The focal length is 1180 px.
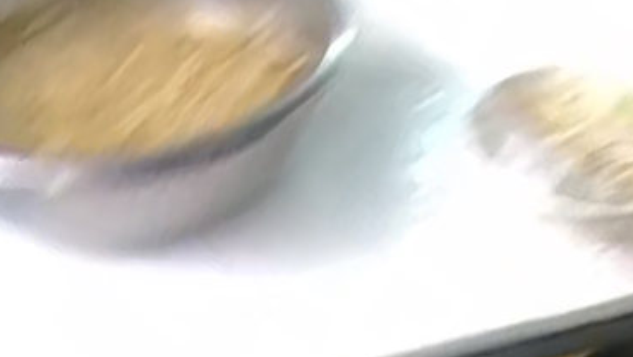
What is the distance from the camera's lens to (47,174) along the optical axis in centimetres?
82.3

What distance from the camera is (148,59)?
1.016 meters

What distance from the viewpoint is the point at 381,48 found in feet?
3.407

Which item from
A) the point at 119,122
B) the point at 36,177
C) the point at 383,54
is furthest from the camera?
the point at 383,54

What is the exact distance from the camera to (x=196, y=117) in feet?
3.058

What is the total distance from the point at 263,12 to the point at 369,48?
0.102m

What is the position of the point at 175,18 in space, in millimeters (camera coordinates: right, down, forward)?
(-120, -137, 1013)

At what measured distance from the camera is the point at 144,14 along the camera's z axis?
3.373 ft

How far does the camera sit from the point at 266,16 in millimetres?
1056

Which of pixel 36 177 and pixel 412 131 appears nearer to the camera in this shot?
pixel 36 177

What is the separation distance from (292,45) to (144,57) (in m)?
0.134

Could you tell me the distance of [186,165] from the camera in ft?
2.667

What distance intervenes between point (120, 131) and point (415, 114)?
0.300 m

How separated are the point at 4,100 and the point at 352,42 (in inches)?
11.86

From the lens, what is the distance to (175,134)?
2.970 ft

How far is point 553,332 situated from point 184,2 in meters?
0.417

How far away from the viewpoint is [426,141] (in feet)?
3.668

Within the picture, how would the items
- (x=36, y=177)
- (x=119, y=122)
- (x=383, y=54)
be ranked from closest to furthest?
(x=36, y=177) < (x=119, y=122) < (x=383, y=54)

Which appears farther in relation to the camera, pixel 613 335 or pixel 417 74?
pixel 417 74

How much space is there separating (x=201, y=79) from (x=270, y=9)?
9.2 centimetres

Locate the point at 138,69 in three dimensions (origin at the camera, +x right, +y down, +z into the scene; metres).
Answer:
(-0.153, -0.094, 1.016)

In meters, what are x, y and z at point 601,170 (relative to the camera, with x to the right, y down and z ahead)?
(0.220, -0.006, 0.900)

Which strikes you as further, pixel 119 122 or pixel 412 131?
pixel 412 131
